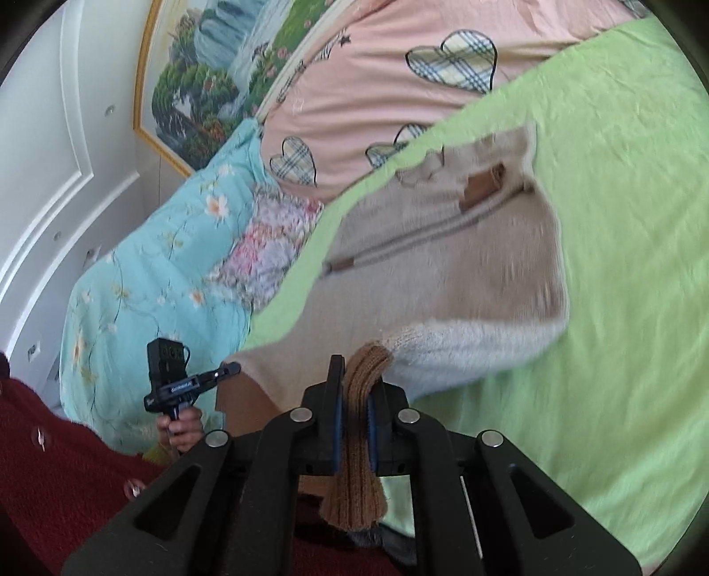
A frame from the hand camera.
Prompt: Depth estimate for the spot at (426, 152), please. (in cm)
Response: Estimated at 54.6 cm.

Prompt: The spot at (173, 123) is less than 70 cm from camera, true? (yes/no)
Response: no

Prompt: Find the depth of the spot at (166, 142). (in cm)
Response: 120.7 cm or so.

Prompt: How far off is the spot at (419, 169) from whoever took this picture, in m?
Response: Looks like 0.503 m.

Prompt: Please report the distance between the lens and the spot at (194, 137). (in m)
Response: 1.123 m or so.

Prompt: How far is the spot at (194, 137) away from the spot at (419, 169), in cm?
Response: They're about 130.9 cm apart.

